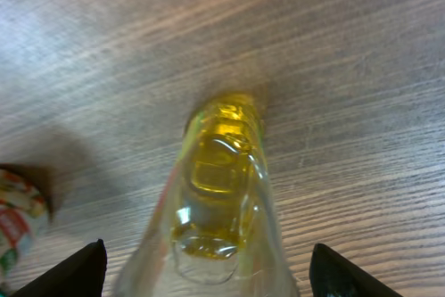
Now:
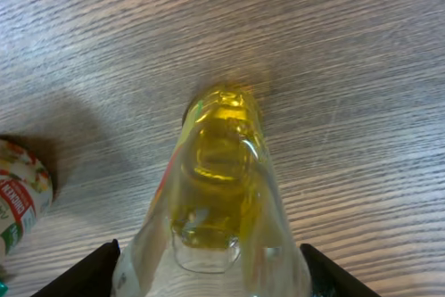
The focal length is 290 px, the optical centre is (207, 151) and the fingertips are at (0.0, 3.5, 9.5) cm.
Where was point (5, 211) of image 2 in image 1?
[1, 239]
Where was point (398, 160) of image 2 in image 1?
[373, 181]
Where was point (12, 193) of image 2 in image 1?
[8, 222]
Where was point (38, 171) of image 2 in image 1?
[33, 198]
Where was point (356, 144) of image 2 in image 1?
[332, 168]
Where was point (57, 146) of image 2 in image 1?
[51, 173]
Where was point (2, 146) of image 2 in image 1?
[0, 176]
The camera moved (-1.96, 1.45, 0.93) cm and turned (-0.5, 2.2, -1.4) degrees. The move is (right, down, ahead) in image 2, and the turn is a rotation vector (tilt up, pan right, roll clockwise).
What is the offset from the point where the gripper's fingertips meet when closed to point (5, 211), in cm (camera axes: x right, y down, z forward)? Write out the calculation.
Match in image 1: (1, 239)
Lens distortion: small
With the camera's turn undone = (1, 239) rotated by (0.5, -2.2, 1.4) degrees = (-18, 233)
Shift in x = -18 - 5 = -23 px
Pixels from centre = -18 - 207 = -225 px
Depth = (focal length × move right - pixels from centre × move ahead) / shift = (290 × (-1.96) - (-225) × 0.93) / (-23) = (-568.4 - (-209.25)) / (-23) = -359.15 / (-23) = 15.6 cm
Right of the camera ≈ -11.0 cm
Down from the camera ≈ 3.3 cm
From the fingertips = (right, down, depth) - fingertips = (-11.0, 3.3, 15.6) - (0.0, 3.5, 9.5) = (-11.0, -0.2, 6.1) cm
Is that point where the fingertips would close? no
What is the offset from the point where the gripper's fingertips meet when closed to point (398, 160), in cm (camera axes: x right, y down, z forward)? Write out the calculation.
Match in image 1: (373, 181)
Lens distortion: small
With the camera's turn undone = (373, 181) rotated by (0.5, -2.2, 1.4) degrees = (358, 182)
Shift in x = 358 - 398 = -40 px
Pixels from centre = 358 - 207 = 151 px
Depth = (focal length × move right - pixels from centre × move ahead) / shift = (290 × (-1.96) - 151 × 0.93) / (-40) = (-568.4 - 140.43) / (-40) = -708.83 / (-40) = 17.7 cm
Right of the camera ≈ 11.8 cm
Down from the camera ≈ 0.6 cm
From the fingertips = (right, down, depth) - fingertips = (11.8, 0.6, 17.7) - (0.0, 3.5, 9.5) = (11.8, -2.9, 8.2) cm
Is that point where the fingertips would close? no
